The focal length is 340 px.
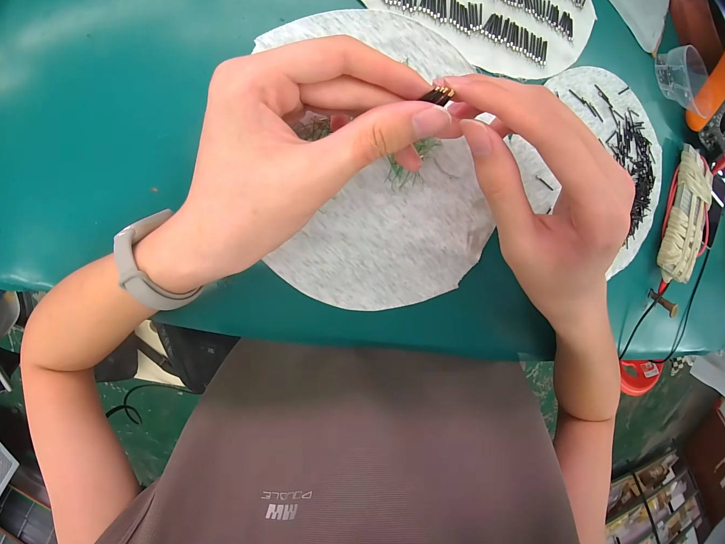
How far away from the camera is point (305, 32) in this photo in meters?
0.16

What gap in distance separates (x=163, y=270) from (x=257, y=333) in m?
0.19

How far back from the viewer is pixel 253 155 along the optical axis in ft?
0.37

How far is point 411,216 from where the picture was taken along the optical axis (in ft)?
0.71

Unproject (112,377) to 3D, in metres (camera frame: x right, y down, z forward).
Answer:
(-0.430, 0.189, 0.444)

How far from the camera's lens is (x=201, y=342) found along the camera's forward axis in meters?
0.44

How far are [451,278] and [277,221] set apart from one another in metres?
0.15

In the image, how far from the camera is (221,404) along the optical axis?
24.4cm

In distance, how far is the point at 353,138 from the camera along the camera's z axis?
12.2 centimetres

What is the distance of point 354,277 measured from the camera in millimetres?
231

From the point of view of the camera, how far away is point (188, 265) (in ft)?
0.45

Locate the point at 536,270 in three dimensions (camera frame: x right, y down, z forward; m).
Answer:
(0.084, -0.002, 0.144)

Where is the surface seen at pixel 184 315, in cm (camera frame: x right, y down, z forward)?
(-18.1, 4.4, 30.6)

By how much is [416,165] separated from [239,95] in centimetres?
9.1

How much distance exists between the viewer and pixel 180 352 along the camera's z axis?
42.1 centimetres

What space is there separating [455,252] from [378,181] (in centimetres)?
7.3
